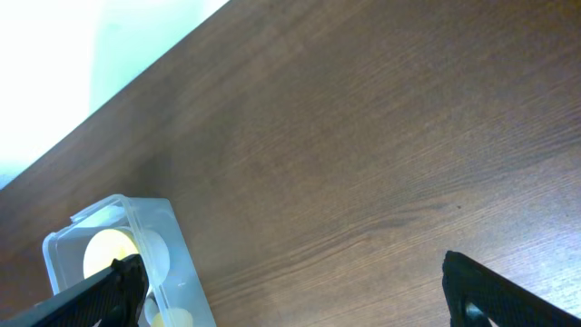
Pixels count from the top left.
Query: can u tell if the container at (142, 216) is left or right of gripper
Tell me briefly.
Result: Easy: left.
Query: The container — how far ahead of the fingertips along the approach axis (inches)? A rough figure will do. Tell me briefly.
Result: Roughly 11 inches ahead of the tips.
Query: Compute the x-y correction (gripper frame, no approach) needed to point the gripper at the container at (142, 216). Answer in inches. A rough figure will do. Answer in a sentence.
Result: Move the gripper 8 inches left and 7 inches down.
